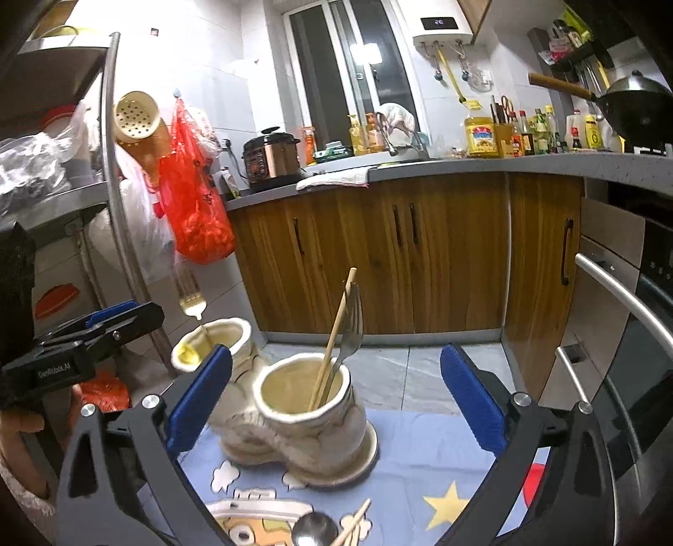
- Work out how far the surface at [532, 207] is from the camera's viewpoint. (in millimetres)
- Its depth is about 556 mm.
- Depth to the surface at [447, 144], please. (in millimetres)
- Close to 1108 mm.
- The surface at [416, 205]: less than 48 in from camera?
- yep
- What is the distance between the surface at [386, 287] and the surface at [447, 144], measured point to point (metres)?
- Approximately 0.813 m.
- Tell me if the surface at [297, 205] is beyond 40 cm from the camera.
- yep
